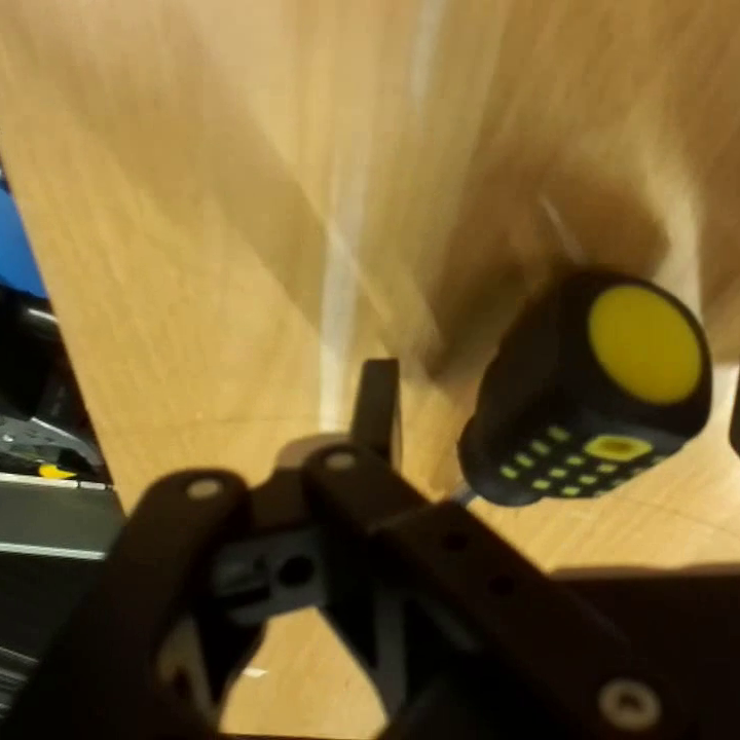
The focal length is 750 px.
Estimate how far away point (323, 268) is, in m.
0.15
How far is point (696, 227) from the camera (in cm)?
14.2
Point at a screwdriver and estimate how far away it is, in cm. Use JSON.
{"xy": [596, 383], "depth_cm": 12.6}
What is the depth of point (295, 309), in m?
0.16
